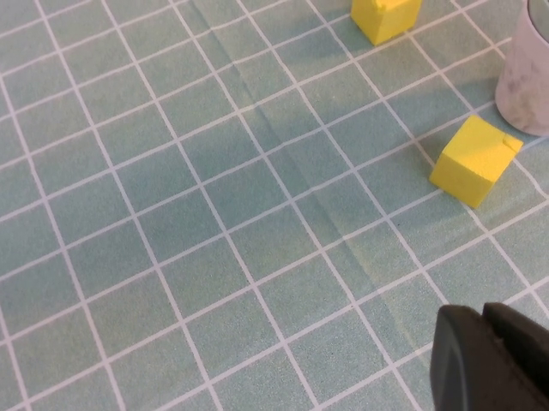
Estimate how far from the lens pixel (x=368, y=197) is. (Unit: inches)
=> Looks like 13.4 inches.
the camera and pixel (x=128, y=327) less than 5.4 inches apart?
=> No.
Tell which is farther away: pixel (x=145, y=372) or pixel (x=170, y=151).
=> It would be pixel (x=170, y=151).
What distance is pixel (x=66, y=302) from the camera at in inches?
=> Around 12.4 inches.
Looking at this photo, what's the depth of pixel (x=410, y=282) in inches?
=> Its depth is about 12.4 inches.
